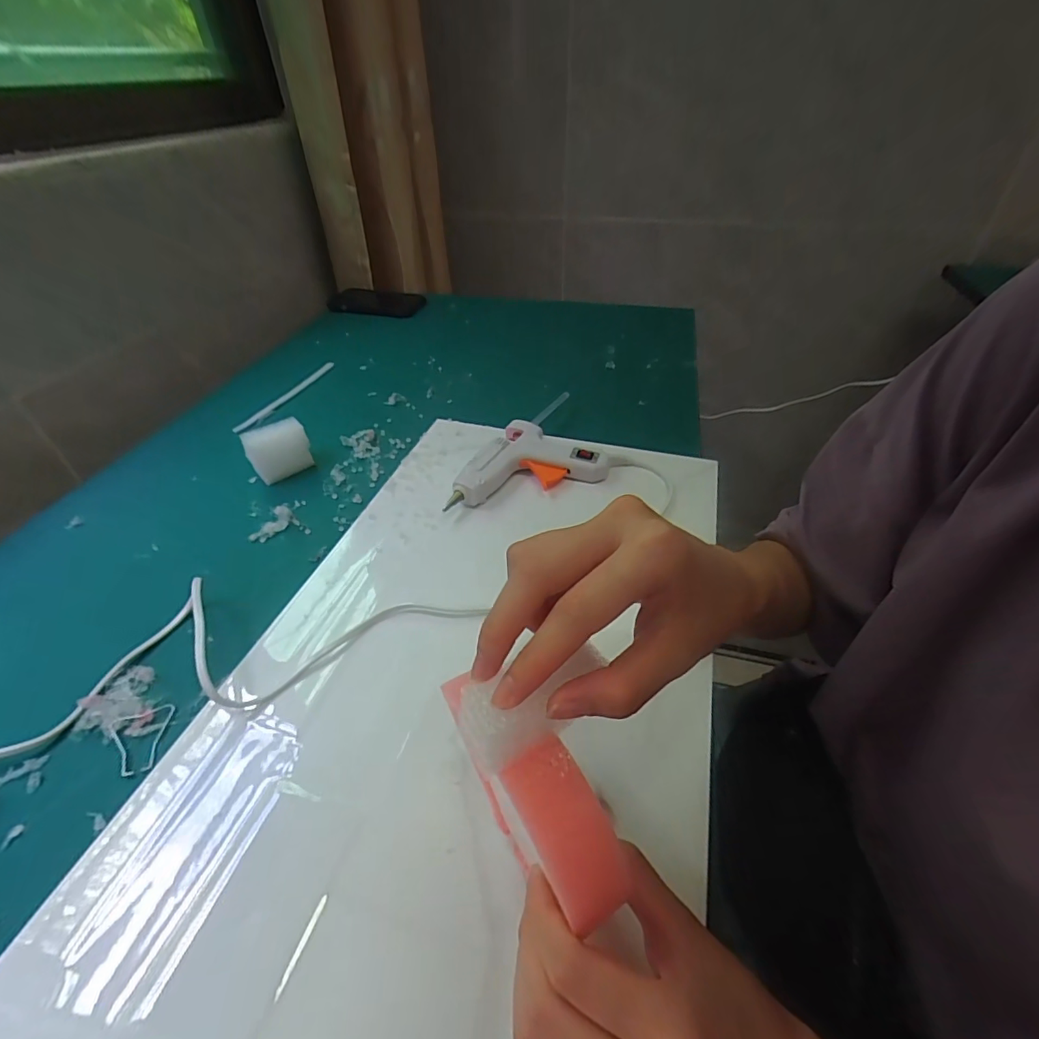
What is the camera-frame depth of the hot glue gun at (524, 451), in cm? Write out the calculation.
Edge pixels: (451, 494), (612, 463)
True size parallel to the image plane ≈ 15.5 cm
Apparent size = √((612 - 451)² + (494 - 463)²) = 164 px
Focal length ≈ 500 px
Distance from the camera = focal length × true size / apparent size = 500 × 15.5 / 164 = 47.3 cm
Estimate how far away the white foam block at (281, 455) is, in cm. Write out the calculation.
Edge pixels: (249, 462), (308, 438)
True size parallel to the image plane ≈ 6.3 cm
Apparent size = √((308 - 249)² + (462 - 438)²) = 64 px
Distance from the camera = focal length × true size / apparent size = 500 × 6.3 / 64 = 49.2 cm
